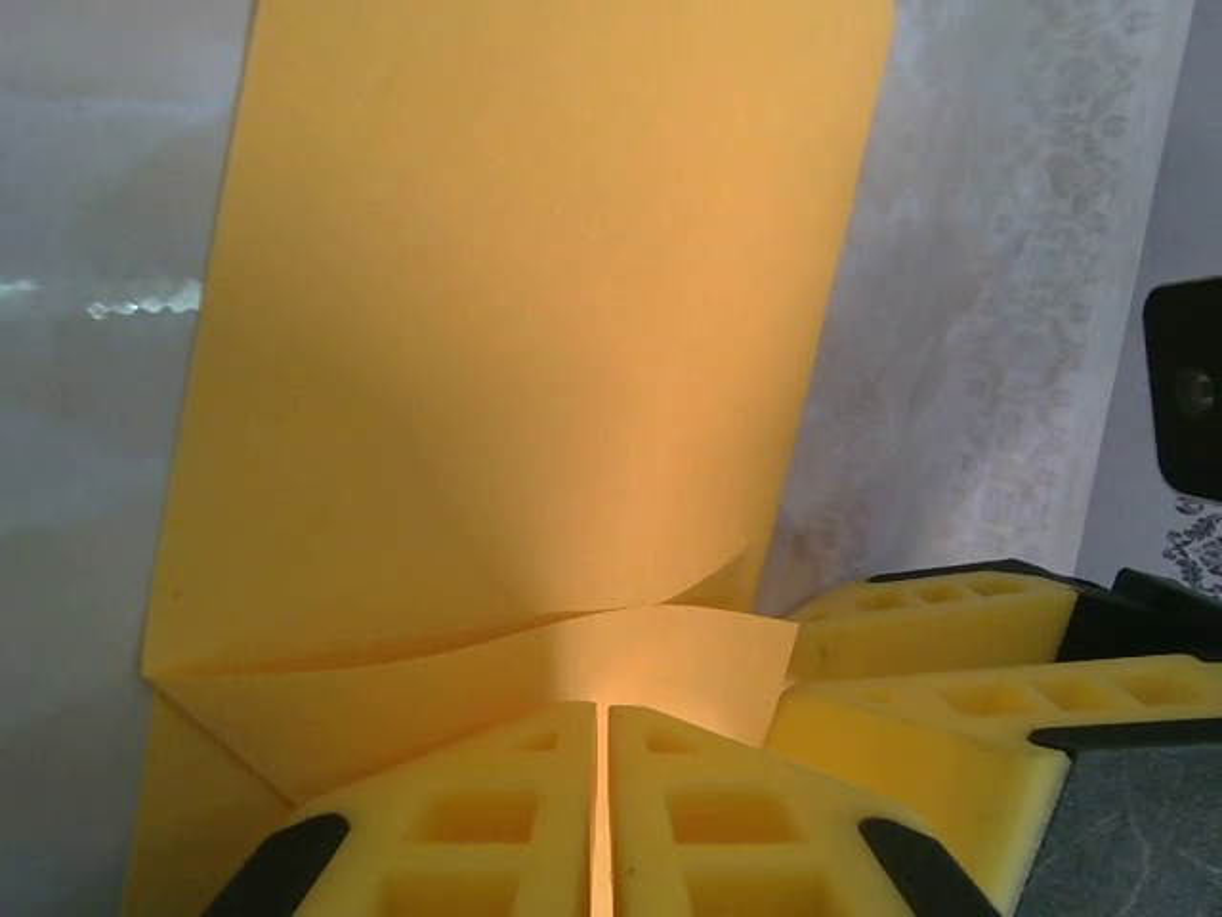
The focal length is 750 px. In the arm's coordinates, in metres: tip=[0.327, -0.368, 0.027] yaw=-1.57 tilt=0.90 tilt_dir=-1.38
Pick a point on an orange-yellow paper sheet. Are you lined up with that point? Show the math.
Orange-yellow paper sheet: pixel (527, 239)
Going straight down, the gripper lands at: (547, 708)
Gap right in the picture ≈ -0.001 m
Gap up in the picture ≈ 0.060 m
Picture right, in the arm's axes = (cos(yaw), sin(yaw)) = (cos(-1.57), sin(-1.57)) = (0.001, -1.000)
Picture up, in the arm's axes = (-sin(yaw), cos(yaw)) = (1.000, 0.001)
Move = gap right * picture right + gap up * picture up = -0.001 * (0.001, -1.000) + 0.060 * (1.000, 0.001) = (0.060, 0.001) m
Goal = tip + move = (0.327, -0.368) + (0.060, 0.001) = (0.387, -0.367) m
Length of the move = sqrt(0.060^2 + 0.001^2) = 0.060 m
Lined up (within 0.02 m)? 0.060 >= 0.02, so no
